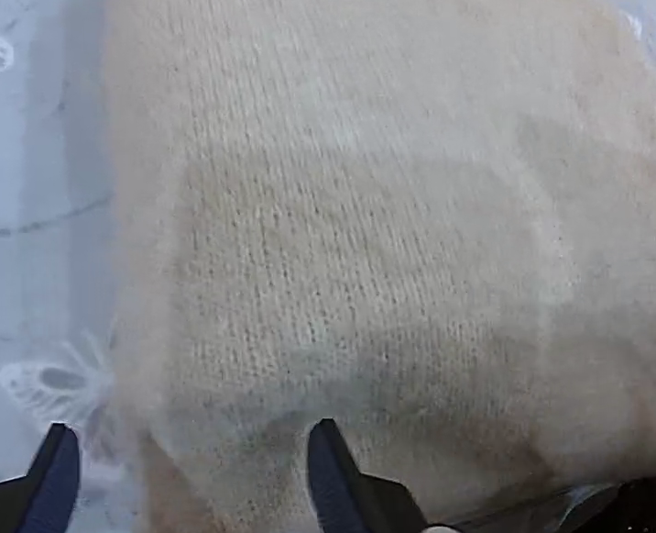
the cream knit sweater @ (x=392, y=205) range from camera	5.8 in
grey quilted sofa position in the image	not found
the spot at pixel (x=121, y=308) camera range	5.4 in
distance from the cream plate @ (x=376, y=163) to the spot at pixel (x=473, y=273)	can't see any cream plate
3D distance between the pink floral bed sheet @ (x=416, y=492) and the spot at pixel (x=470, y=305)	can't see any pink floral bed sheet
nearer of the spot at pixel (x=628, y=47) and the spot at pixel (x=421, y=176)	the spot at pixel (x=421, y=176)
